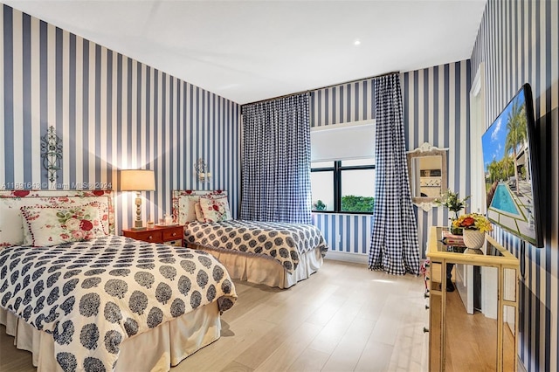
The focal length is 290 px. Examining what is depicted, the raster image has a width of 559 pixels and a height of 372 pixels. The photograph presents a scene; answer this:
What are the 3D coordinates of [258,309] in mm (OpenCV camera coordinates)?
(-215, 1240, 2902)

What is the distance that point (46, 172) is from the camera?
303 cm

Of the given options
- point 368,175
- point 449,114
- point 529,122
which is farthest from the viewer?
point 368,175

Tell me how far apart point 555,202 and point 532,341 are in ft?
2.44

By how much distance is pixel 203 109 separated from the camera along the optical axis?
496 centimetres

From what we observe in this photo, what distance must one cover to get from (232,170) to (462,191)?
148 inches

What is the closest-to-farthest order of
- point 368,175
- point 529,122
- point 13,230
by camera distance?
point 529,122, point 13,230, point 368,175

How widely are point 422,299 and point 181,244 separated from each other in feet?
10.1

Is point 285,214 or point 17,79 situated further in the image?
point 285,214

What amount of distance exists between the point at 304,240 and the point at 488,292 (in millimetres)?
2473

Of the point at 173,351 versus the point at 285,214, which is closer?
the point at 173,351

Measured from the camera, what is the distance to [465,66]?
3799mm

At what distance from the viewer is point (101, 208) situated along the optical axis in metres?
3.32

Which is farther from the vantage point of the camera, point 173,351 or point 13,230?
point 13,230

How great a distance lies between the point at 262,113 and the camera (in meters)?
5.46

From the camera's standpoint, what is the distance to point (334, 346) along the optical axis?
2.22 metres

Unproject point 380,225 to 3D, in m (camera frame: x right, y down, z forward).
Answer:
(1.48, 0.58, 4.24)

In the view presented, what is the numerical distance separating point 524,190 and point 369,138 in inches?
131

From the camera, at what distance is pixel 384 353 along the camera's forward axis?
6.97 feet

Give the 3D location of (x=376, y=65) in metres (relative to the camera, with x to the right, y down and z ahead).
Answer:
(1.32, -1.64, 3.95)

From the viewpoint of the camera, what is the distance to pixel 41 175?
299 centimetres

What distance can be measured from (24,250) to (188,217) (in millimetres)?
2153

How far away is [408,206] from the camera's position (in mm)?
4082
